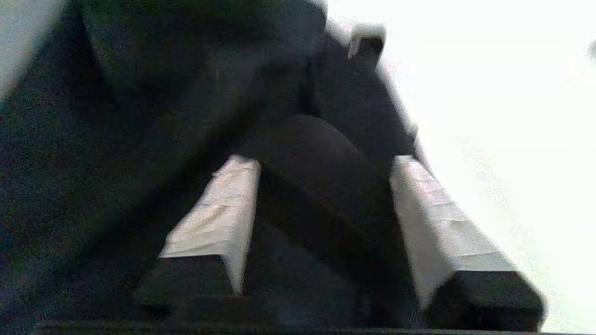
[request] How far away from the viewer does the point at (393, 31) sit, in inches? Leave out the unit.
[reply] 18
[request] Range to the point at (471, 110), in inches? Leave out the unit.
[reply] 15
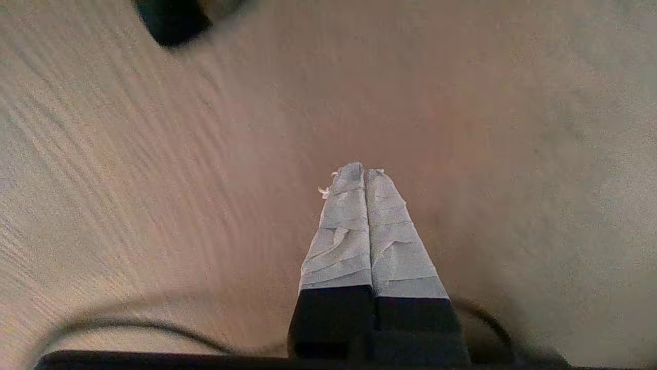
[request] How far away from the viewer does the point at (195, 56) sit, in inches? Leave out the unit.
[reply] 8
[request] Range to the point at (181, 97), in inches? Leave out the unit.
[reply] 9
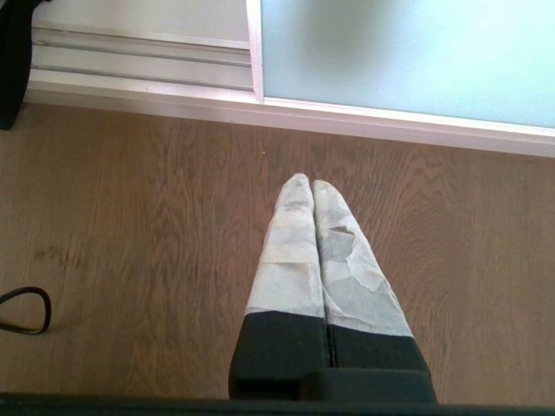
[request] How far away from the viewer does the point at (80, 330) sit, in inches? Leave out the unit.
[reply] 24
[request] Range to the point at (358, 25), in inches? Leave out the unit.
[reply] 16
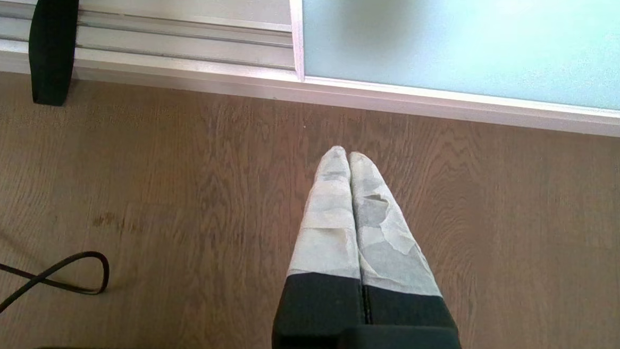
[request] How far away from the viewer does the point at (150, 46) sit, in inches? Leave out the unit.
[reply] 24
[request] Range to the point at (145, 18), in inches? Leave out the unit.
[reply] 24
